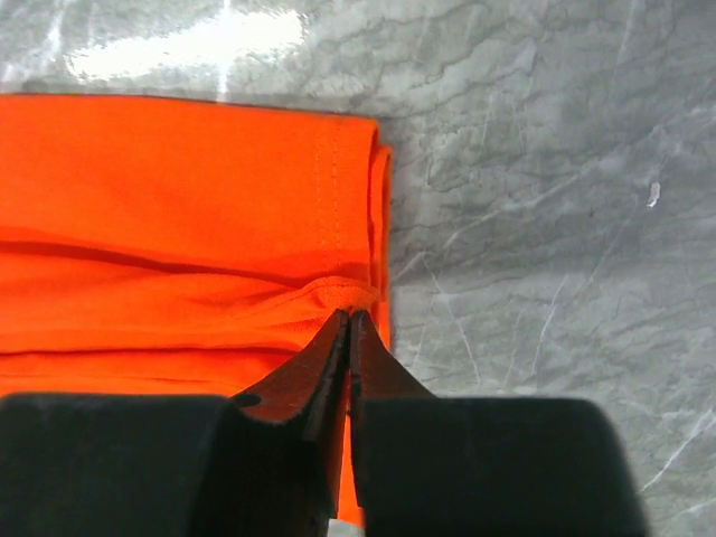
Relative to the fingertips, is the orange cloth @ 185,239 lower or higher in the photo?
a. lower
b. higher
b
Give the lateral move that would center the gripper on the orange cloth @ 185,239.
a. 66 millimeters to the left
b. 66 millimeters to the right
a
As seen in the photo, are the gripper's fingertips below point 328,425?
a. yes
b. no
b
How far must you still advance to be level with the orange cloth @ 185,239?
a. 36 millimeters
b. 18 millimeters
a
